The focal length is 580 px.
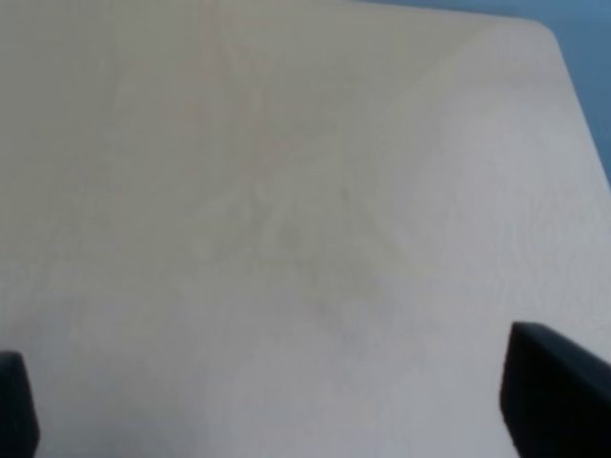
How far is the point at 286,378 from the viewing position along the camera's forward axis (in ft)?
1.233

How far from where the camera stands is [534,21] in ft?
1.999

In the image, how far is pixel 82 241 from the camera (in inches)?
16.58

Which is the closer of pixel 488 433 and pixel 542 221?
pixel 488 433

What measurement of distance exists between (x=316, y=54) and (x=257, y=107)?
0.298ft

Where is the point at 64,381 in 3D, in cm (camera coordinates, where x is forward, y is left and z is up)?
(36.4, 15.2, -8.6)

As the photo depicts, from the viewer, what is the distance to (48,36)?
53.9 cm

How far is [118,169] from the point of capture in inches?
18.13

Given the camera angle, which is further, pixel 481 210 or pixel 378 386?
pixel 481 210

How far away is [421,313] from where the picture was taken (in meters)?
0.409

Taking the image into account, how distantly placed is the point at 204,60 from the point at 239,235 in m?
0.196

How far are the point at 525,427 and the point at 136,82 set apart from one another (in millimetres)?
479

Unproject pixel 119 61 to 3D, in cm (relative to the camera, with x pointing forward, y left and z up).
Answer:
(52.9, 17.1, 16.1)

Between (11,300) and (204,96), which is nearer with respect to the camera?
(11,300)

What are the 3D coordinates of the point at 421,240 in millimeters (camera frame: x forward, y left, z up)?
(444, -84, 0)

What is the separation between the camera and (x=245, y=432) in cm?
35.5

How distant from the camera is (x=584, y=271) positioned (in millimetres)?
439

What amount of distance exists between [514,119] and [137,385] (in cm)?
38.3

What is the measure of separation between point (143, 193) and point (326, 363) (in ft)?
0.632

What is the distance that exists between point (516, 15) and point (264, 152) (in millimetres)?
335

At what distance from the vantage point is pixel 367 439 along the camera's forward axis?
14.10 inches
